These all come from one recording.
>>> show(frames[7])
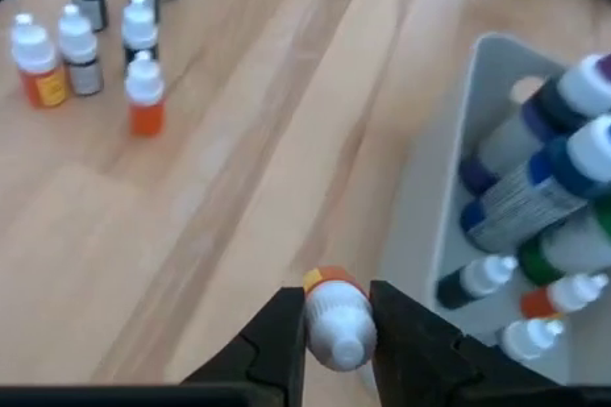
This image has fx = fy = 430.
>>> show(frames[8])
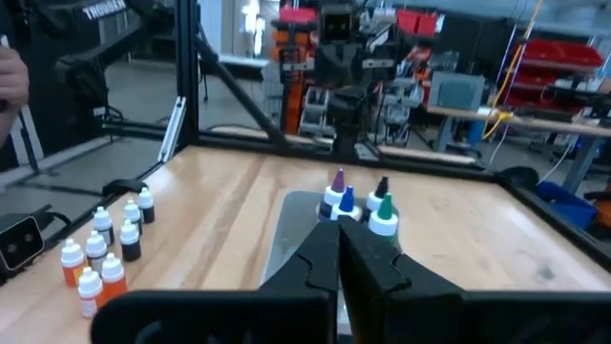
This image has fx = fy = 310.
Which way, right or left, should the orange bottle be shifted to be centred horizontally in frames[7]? right
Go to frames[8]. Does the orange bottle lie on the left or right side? left
